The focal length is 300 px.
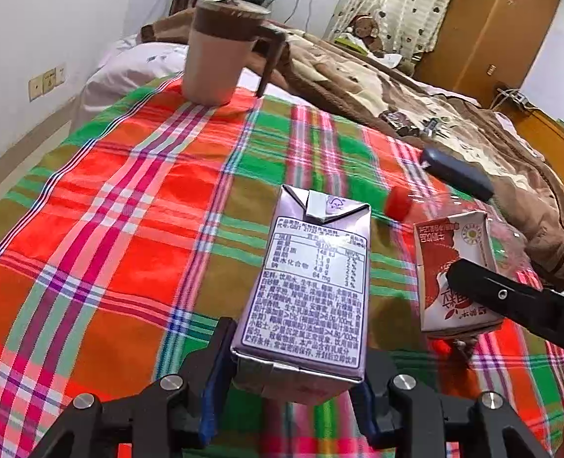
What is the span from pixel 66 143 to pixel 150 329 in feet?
0.675

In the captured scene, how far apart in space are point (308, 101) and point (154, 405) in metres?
0.686

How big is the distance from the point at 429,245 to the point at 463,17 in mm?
2636

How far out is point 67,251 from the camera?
0.150 m

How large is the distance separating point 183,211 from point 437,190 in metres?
0.323

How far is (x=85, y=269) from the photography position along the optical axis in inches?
5.80

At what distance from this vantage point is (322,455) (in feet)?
0.370

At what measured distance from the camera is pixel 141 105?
1.014ft

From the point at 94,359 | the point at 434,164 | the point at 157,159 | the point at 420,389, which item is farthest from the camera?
the point at 434,164

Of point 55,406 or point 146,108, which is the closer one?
point 55,406

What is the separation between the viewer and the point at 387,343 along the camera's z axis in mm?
173

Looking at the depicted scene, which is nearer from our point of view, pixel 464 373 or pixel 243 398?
pixel 243 398

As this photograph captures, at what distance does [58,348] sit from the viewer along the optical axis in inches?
4.34

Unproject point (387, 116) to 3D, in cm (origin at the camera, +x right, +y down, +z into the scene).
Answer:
(29.1, -31.7, 76.8)

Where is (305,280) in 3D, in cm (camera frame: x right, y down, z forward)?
(0.7, 1.6, 9.3)

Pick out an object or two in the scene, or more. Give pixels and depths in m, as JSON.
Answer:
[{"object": "purple drink carton", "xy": [307, 285], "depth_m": 0.092}, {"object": "plaid cloth", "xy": [95, 245], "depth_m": 0.161}]

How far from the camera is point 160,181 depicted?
0.717 feet

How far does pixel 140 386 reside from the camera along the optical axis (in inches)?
4.50
